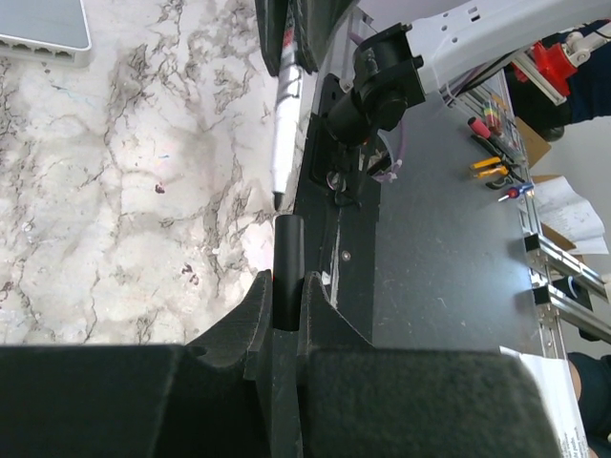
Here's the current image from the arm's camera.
What is the depth value of the point at x=186, y=194? Answer: 358 mm.
depth from camera for the point at x=476, y=286 Answer: 583 mm.
What's the camera depth reading for the point at x=15, y=57? Answer: 312 mm.
Report the depth value at the point at x=104, y=360. Answer: 33 mm.
Can you measure the point at x=108, y=186 to the point at x=186, y=194? Answer: 68 mm.
